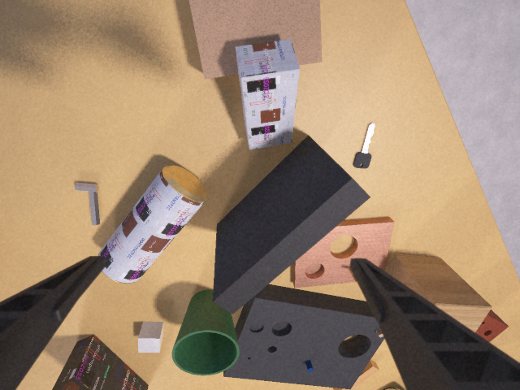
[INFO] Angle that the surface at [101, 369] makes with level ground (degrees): 90
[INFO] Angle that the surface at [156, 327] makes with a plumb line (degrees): 0
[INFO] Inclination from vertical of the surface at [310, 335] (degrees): 90
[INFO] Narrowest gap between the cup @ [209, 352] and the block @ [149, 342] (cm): 3.8
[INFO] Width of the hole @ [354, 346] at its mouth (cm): 4.9
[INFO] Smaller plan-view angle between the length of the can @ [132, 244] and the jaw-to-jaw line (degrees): 50
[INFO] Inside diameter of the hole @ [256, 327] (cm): 2.0
